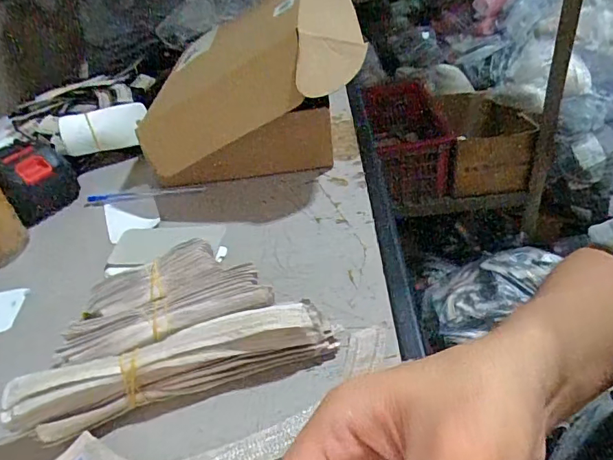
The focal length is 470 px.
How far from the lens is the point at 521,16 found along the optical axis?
180.8 centimetres

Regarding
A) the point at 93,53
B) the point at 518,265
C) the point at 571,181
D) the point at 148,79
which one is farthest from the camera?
the point at 571,181

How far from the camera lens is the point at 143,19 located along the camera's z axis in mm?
698

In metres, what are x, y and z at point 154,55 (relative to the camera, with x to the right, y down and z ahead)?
(-0.247, -0.284, 0.763)

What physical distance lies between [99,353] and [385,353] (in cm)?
18.9

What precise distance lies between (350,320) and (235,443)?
0.115 metres

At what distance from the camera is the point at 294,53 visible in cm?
46.7

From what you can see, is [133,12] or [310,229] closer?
[310,229]

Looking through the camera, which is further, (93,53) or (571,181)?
(571,181)

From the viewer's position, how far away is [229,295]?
338mm

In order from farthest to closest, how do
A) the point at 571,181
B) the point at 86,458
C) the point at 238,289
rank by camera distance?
the point at 571,181 > the point at 238,289 > the point at 86,458

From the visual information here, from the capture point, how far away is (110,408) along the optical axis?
296mm

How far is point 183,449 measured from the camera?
285 millimetres

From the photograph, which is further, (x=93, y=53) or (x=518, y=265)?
(x=518, y=265)

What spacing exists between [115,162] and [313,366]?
0.419 metres

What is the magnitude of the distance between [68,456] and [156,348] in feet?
0.260

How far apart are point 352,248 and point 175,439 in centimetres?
20.6

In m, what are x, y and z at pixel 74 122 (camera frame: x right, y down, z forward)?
(-0.284, -0.132, 0.577)

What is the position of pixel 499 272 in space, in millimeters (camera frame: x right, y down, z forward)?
(442, 97, 1061)

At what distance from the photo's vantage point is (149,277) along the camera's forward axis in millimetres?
373

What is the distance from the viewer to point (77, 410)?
0.290m

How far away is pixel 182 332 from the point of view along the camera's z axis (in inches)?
12.37

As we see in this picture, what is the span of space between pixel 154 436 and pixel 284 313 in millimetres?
110
